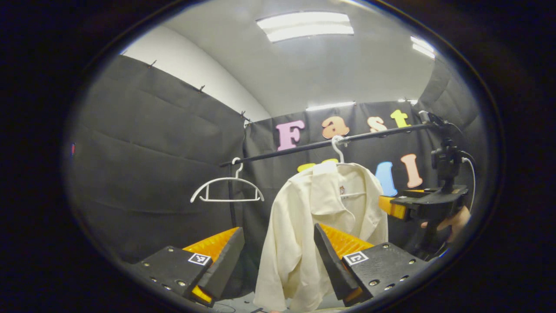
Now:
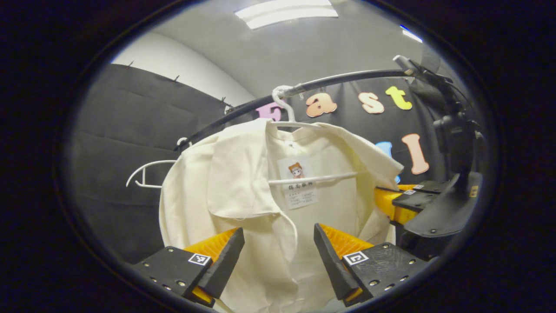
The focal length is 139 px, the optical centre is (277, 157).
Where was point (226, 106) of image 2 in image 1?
[246, 120]
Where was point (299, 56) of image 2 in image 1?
[312, 73]
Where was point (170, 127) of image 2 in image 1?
[198, 139]
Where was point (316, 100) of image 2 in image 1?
[331, 123]
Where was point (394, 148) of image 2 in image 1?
[394, 166]
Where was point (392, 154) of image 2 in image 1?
[392, 172]
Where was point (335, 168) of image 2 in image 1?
[358, 189]
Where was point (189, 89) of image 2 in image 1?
[213, 101]
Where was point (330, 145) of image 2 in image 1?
[357, 175]
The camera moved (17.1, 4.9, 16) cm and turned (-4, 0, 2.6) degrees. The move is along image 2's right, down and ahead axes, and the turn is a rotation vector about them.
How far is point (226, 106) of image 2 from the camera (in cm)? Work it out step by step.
In image 1: (246, 120)
Lens distortion: too large to triangulate
Depth ≈ 144.1 cm
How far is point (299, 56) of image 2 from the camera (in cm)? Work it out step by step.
In image 1: (312, 73)
Lens distortion: too large to triangulate
Depth ≈ 168.1 cm
